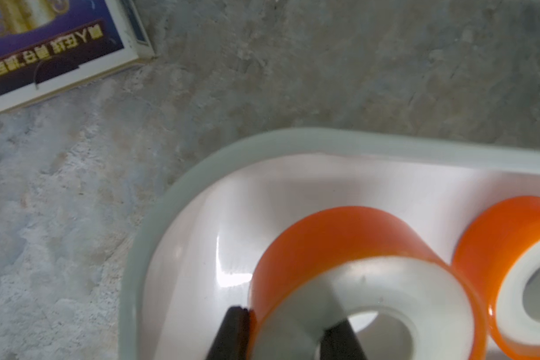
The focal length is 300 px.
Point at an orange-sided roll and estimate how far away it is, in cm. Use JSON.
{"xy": [350, 265], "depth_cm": 7.3}
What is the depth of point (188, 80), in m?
0.13
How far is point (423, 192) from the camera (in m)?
0.15
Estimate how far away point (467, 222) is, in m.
0.15
